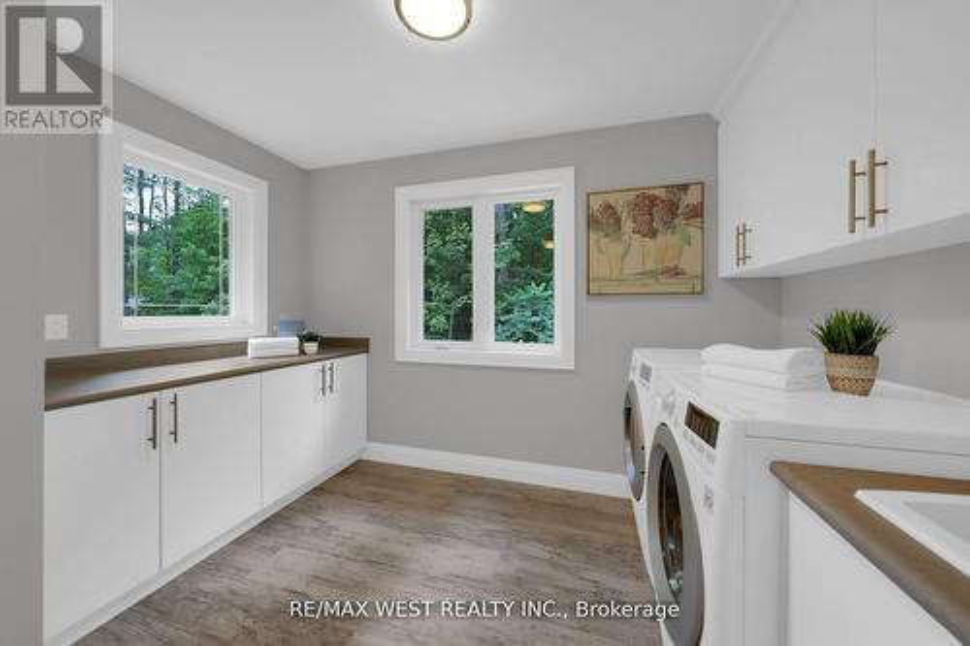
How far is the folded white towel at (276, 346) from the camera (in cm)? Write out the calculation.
Edge pixels: (246, 348), (300, 346)
Real size: about 34.5 cm
Size in the image = sqrt((300 - 246)^2 + (348 - 346)^2) = 54 px
Focal length: about 380 px
Distance from the camera = focal length * real size / size in the image = 380 * 34.5 / 54 = 242.8 cm
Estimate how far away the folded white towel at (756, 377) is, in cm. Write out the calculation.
Edge pixels: (702, 374), (825, 382)
Real size: about 35.4 cm
Size in the image = sqrt((825 - 702)^2 + (382 - 374)^2) = 123 px
Distance from the camera = focal length * real size / size in the image = 380 * 35.4 / 123 = 109.4 cm
